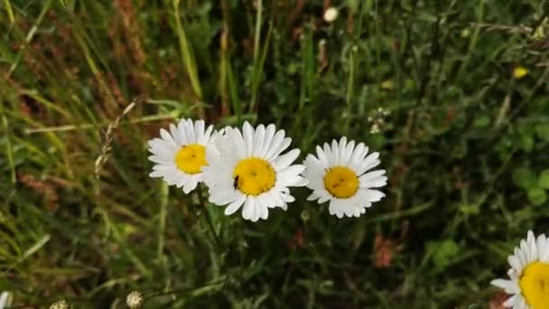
What's the biggest dimension of the wildflower cluster located at (x=265, y=168)? Give it in m. No need to be exact. Return JSON.
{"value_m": 0.09}
Before I do anything, I need to know how wide the daisy flower located at (x=252, y=171) is. Give it in m. No need to be exact. Return JSON.
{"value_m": 0.04}
I'd like the distance from the camera to the wildflower cluster located at (x=265, y=168). Give it in m. No need to be exact. Return JSON.
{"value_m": 0.42}
Does the yellow pollen disc located at (x=254, y=176) surpass 0.04 meters in width? Return JSON.
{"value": false}
